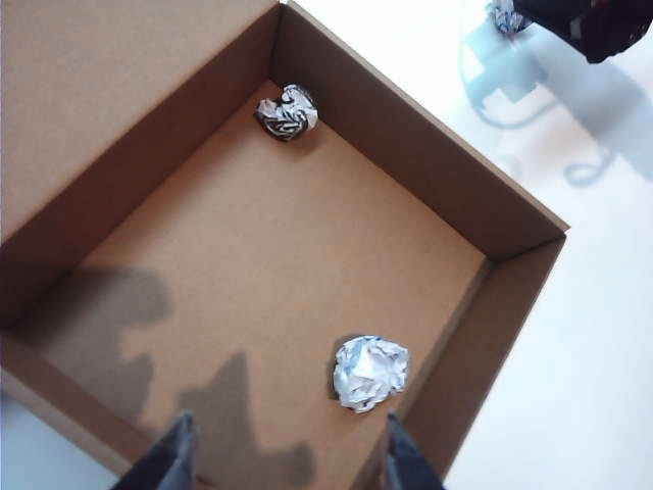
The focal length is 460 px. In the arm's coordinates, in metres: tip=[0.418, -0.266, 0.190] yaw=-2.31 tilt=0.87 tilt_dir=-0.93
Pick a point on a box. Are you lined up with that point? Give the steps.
Box: pixel (194, 259)
Where the gripper would land if lowered straight down: (246, 419)
Offset right in the image: about -0.035 m
Offset up in the image: about 0.079 m
Image right, in the arm's axes = (cos(yaw), sin(yaw)) = (cos(-2.31), sin(-2.31)) = (-0.674, -0.739)
Image up, in the arm's axes = (-sin(yaw), cos(yaw)) = (0.739, -0.674)
Move = offset right * image right + offset up * image up = -0.035 * (-0.674, -0.739) + 0.079 * (0.739, -0.674) = (0.082, -0.027) m
New position = tip + move = (0.418, -0.266) + (0.082, -0.027) = (0.500, -0.293) m
Distance to move = sqrt(0.082^2 + (-0.027)^2) = 0.086 m
Lined up (within 0.02 m)? 0.086 >= 0.02, so no
